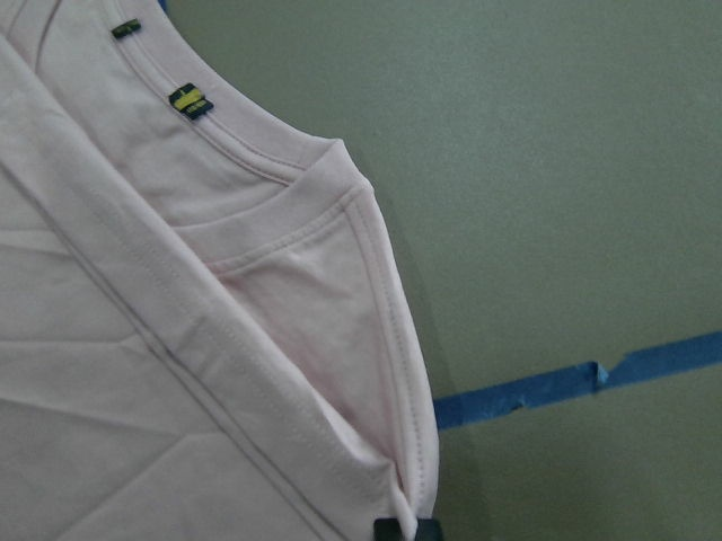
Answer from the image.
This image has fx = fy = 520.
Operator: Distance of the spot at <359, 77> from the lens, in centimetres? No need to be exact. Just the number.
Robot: 21
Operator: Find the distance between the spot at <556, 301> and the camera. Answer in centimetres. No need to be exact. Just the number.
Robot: 18
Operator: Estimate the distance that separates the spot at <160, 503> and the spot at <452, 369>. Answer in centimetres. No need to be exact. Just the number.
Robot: 10
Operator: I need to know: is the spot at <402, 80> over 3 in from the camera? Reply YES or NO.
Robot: YES
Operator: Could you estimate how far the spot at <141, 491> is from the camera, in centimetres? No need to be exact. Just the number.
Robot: 17
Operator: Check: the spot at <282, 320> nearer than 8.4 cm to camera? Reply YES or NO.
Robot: NO
